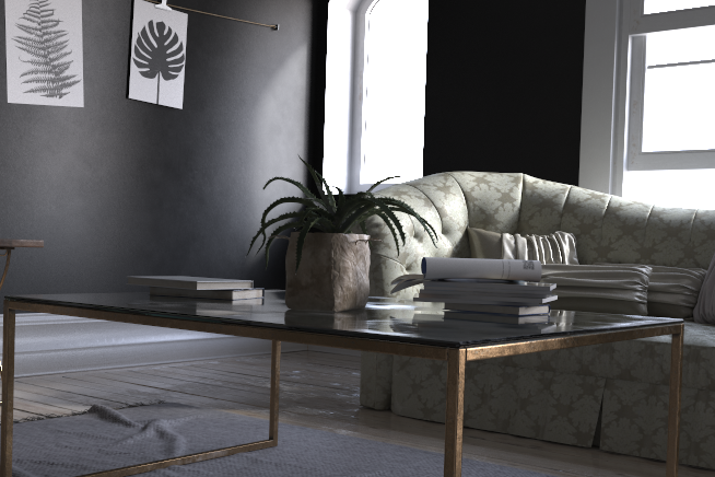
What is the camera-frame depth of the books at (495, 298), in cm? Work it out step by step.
Opposite edges: (416, 297), (556, 299)
Real span across the view ≈ 37.2 cm
Span in pixels = sqrt((556 - 416)^2 + (299 - 297)^2) = 140 px
Focal length ≈ 970 px
Distance = focal length * real span / span in pixels = 970 * 37.2 / 140 = 257.7 cm
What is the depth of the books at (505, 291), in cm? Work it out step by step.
Opposite edges: (424, 287), (552, 291)
Real span across the view ≈ 34.1 cm
Span in pixels = sqrt((552 - 424)^2 + (291 - 287)^2) = 128 px
Distance = focal length * real span / span in pixels = 970 * 34.1 / 128 = 258.4 cm
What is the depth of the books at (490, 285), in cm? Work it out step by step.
Opposite edges: (422, 284), (556, 287)
Real span across the view ≈ 35.3 cm
Span in pixels = sqrt((556 - 422)^2 + (287 - 284)^2) = 134 px
Distance = focal length * real span / span in pixels = 970 * 35.3 / 134 = 255.5 cm
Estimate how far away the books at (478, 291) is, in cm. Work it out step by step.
Opposite edges: (422, 287), (552, 291)
Real span across the view ≈ 34.7 cm
Span in pixels = sqrt((552 - 422)^2 + (291 - 287)^2) = 130 px
Distance = focal length * real span / span in pixels = 970 * 34.7 / 130 = 258.9 cm
